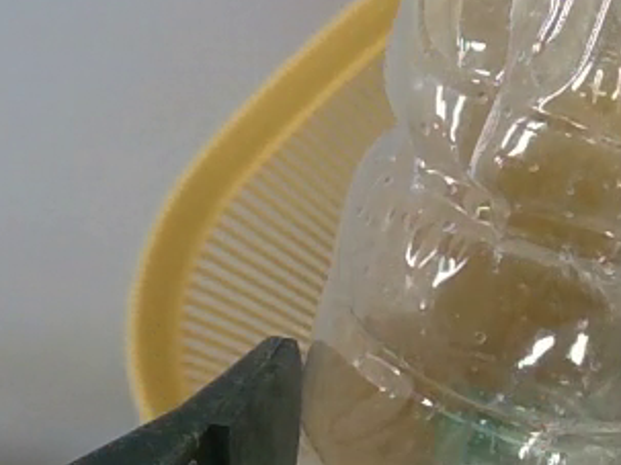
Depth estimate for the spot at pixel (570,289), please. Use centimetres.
12 centimetres.
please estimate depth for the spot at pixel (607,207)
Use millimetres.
124 millimetres.
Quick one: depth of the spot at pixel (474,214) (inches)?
5 inches.
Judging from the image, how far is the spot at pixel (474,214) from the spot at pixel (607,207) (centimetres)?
2 centimetres.
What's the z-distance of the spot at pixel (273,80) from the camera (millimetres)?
326 millimetres.
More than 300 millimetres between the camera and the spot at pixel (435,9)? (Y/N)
N.
